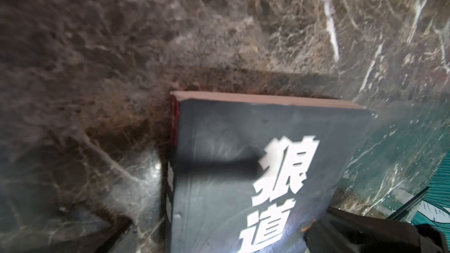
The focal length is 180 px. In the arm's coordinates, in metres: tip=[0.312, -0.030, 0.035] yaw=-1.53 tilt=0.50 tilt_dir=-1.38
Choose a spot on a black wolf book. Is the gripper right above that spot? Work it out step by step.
Black wolf book: at (261, 152)
Going straight down, the gripper lands at: (212, 220)
Gap right in the image: about 0.029 m
Gap up in the image: about 0.034 m
Image right, in the arm's axes = (cos(yaw), sin(yaw)) = (cos(-1.53), sin(-1.53)) = (0.041, -0.999)
Image up, in the arm's axes = (-sin(yaw), cos(yaw)) = (0.999, 0.041)
Move = gap right * image right + gap up * image up = 0.029 * (0.041, -0.999) + 0.034 * (0.999, 0.041) = (0.035, -0.028) m
Goal = tip + move = (0.312, -0.030) + (0.035, -0.028) = (0.347, -0.058) m
Length of the move = sqrt(0.035^2 + (-0.028)^2) = 0.045 m
Lined up (within 0.02 m)? 0.045 >= 0.02, so no
